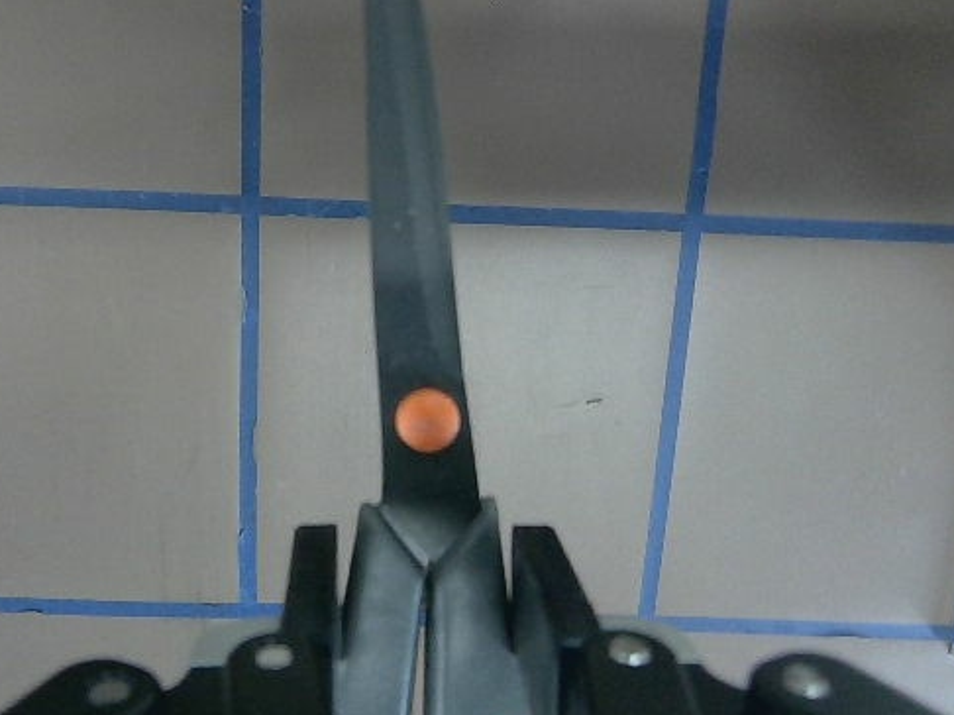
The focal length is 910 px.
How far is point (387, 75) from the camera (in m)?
0.156
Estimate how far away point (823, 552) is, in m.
0.526
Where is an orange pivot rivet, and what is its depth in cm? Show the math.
Location: (428, 415)
Edges: (395, 420), (460, 420)
Span in the image = 460 - 395 = 65 px
Real span ≈ 1.1 cm
Distance = focal length * real span / span in the image = 910 * 1.1 / 65 = 15.4 cm
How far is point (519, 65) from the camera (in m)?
0.472
